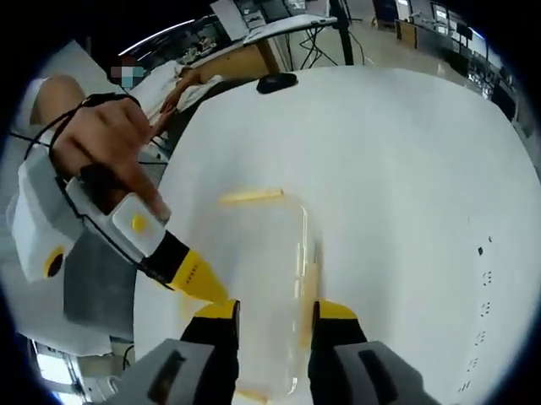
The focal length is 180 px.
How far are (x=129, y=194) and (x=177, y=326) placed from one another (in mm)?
240

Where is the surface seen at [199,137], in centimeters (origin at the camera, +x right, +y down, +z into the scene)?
(-17.2, -18.3, 37.0)

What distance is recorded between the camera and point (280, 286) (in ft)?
0.619

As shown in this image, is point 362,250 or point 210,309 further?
point 362,250

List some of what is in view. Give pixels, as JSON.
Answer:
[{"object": "clear plastic container", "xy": [254, 253]}]

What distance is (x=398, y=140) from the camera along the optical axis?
20.3 centimetres

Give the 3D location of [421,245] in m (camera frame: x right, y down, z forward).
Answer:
(0.171, 0.035, 0.148)

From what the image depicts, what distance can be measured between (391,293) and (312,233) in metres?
0.116

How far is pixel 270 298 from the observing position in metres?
0.187

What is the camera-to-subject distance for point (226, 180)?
0.912ft

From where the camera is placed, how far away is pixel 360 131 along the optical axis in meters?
0.231

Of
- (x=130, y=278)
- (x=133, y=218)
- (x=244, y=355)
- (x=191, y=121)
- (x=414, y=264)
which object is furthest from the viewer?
(x=191, y=121)

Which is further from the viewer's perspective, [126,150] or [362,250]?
[362,250]

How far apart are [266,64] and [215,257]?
1.820 metres

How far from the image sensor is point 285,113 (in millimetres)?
299

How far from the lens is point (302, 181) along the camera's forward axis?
0.754 ft

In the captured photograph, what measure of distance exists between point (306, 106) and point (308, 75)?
0.527 ft

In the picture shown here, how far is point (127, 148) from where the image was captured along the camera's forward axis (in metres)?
0.077
